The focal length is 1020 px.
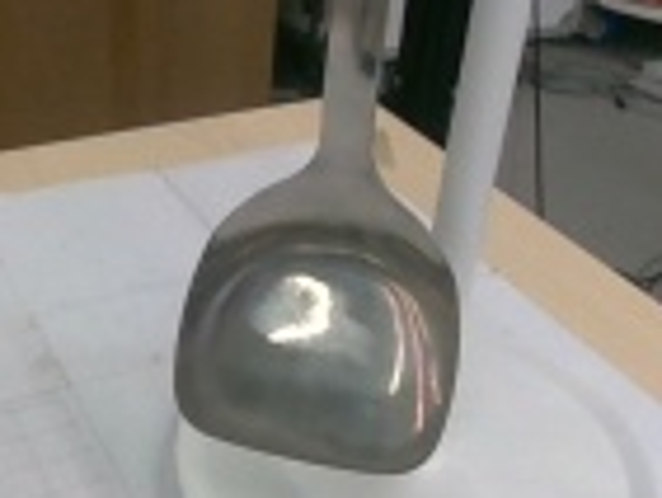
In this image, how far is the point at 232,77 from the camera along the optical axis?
225.6cm

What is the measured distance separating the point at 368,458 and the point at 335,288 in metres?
0.053

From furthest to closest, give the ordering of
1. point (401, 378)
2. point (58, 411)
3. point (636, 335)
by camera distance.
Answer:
point (636, 335) > point (58, 411) > point (401, 378)

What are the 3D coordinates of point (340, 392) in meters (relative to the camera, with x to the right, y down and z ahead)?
(0.002, 0.043, 0.303)

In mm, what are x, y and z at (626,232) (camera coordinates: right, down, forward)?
(584, -30, 2107)

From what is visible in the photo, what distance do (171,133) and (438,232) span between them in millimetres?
411

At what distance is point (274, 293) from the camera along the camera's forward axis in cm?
30.5

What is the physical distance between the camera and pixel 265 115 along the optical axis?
2.675ft

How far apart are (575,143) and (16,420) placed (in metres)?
2.154

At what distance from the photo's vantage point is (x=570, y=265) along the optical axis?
65.1 cm

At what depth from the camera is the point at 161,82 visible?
213.4 cm

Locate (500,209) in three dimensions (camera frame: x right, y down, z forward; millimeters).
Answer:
(112, -26, 706)

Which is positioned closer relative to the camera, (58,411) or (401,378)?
(401,378)

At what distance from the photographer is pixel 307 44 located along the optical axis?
2.579 m

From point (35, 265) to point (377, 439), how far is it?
1.068ft

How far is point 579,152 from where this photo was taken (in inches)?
95.03

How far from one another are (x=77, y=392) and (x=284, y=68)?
7.188 ft

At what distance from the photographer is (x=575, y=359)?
21.06 inches

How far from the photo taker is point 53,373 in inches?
19.25

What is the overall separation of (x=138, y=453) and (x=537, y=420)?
18.1cm

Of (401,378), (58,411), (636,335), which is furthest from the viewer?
(636,335)
